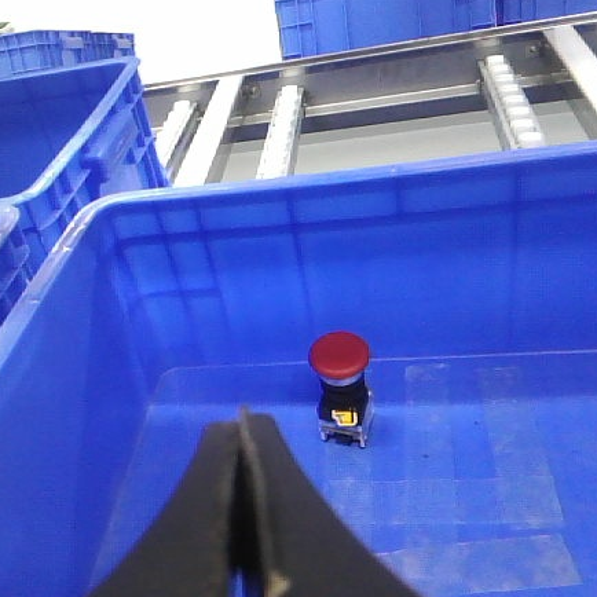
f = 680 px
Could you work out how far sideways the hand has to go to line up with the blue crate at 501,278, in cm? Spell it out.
Eighteen centimetres right.
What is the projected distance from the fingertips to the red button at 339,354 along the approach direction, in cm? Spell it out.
Twenty-nine centimetres.
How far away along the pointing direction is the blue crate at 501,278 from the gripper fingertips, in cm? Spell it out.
Thirty-three centimetres.
